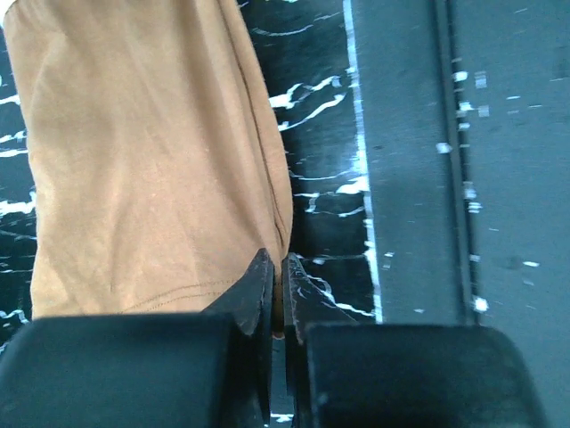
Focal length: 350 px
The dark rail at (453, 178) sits 15 centimetres from the camera.
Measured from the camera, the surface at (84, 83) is 18 centimetres away.
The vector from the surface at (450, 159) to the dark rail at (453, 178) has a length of 1 centimetre.
